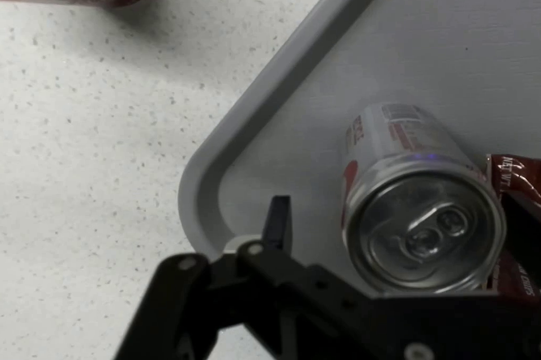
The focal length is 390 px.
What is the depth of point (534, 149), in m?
0.23
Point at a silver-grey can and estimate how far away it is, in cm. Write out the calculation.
Pixel: (423, 216)
Opposite edges: (342, 196), (496, 198)
Size in the image = √((496 - 342)² + (198 - 196)²) = 154 px
True size ≈ 5.2 cm
Depth = focal length × true size / size in the image = 390 × 5.2 / 154 = 13.2 cm
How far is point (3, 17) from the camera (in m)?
0.21
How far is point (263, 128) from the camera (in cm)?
22.9
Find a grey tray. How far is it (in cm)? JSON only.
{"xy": [522, 55], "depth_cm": 21.1}
